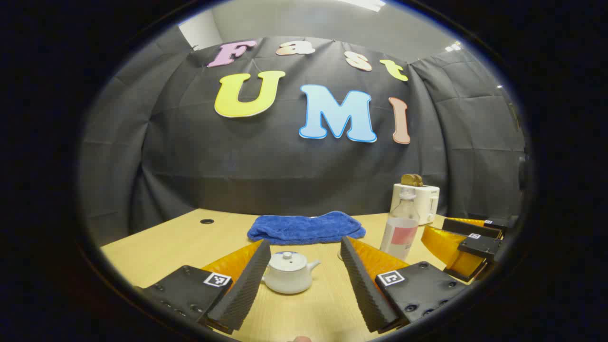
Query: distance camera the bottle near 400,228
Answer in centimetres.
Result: 20.3
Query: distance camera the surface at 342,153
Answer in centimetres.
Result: 67.1
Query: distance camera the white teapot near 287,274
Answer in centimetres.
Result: 18.2
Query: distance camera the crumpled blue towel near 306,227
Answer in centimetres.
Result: 45.8
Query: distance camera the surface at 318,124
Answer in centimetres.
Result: 66.1
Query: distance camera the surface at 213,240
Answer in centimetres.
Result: 35.4
